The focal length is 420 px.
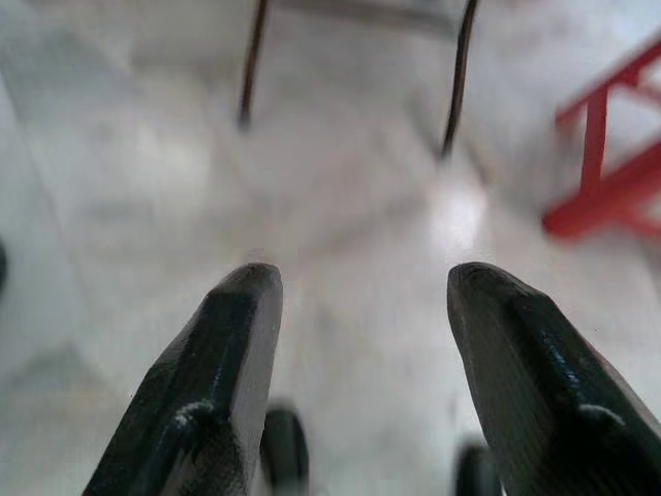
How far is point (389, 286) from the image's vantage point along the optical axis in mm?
760

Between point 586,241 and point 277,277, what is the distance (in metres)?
0.919

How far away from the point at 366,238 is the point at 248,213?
225mm

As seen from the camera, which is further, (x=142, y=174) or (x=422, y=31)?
(x=422, y=31)

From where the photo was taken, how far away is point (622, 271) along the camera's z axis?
84.4cm

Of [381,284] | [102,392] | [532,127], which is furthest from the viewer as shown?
[532,127]

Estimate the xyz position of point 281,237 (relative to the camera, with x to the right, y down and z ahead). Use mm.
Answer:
(-95, -18, 778)

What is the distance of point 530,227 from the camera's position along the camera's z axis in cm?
84.2

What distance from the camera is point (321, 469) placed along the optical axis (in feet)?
2.038

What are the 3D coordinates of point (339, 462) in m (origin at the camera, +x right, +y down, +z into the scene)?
(0.010, 0.322, 0.628)

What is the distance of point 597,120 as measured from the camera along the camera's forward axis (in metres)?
0.800

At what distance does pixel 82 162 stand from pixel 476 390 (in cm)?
87.7

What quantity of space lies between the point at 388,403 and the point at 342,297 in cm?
19.0

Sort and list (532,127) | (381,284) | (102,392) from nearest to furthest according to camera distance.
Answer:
1. (102,392)
2. (381,284)
3. (532,127)

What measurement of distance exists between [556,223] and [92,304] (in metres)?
0.846

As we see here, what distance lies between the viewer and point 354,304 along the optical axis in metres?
0.734

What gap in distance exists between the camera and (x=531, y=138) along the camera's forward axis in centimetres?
90.3

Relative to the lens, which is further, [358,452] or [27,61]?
[27,61]

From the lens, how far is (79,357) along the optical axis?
63.8 cm

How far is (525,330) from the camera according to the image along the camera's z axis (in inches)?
2.64

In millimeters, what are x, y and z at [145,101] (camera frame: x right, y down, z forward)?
(-368, -286, 824)

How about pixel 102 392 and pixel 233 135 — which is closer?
pixel 102 392

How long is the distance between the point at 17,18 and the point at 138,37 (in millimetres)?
236
